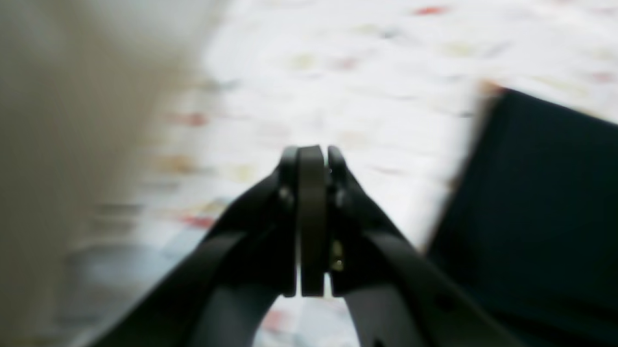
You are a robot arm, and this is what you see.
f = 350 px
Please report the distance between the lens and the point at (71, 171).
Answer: Approx. 188 mm.
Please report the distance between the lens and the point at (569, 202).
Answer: Approx. 187 mm.
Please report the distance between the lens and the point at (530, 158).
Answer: Approx. 192 mm.
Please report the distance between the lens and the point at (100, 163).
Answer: Approx. 188 mm.
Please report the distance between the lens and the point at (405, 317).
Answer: Approx. 62 mm.
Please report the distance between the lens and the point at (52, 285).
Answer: Approx. 176 mm.
